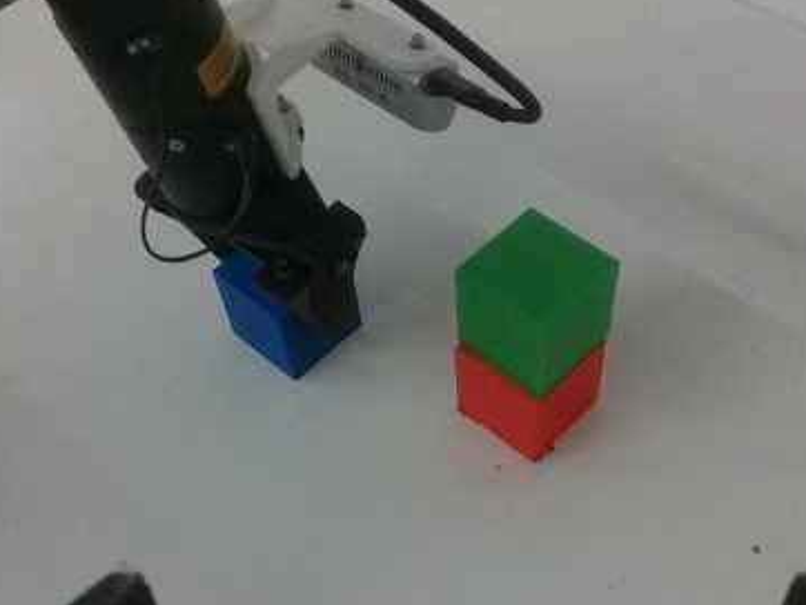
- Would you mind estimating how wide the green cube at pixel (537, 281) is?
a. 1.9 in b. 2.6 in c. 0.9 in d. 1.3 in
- b.
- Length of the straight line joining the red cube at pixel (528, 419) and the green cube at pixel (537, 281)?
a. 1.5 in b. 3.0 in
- b.
